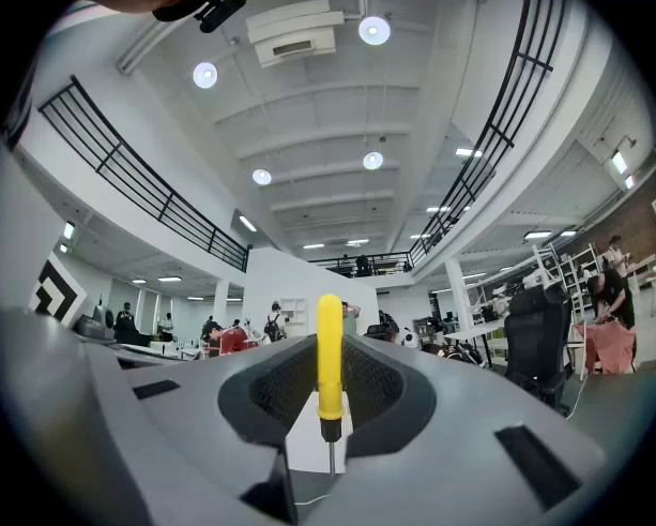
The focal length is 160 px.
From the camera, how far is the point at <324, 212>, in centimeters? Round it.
705 centimeters
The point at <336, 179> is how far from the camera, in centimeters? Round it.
561 centimeters
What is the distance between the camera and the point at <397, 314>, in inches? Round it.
226 inches
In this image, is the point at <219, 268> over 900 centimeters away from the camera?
no
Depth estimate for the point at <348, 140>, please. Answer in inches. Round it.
167 inches
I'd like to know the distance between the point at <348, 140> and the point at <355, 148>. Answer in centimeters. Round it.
37 centimeters
